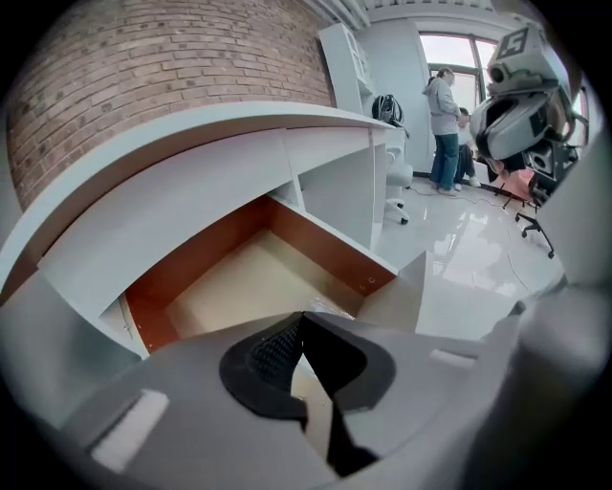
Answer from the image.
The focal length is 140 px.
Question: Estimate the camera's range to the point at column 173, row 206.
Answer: approximately 0.107 m

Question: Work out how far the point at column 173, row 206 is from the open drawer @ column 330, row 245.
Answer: approximately 0.216 m

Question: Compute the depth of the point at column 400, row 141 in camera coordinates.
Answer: approximately 1.039 m

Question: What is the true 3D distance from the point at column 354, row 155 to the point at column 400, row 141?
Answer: approximately 0.984 m

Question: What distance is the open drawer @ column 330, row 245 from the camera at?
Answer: approximately 0.237 m

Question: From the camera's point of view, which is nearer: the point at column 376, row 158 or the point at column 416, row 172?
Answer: the point at column 376, row 158

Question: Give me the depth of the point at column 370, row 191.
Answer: approximately 0.643 m

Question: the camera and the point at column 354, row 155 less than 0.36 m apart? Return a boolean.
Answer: false

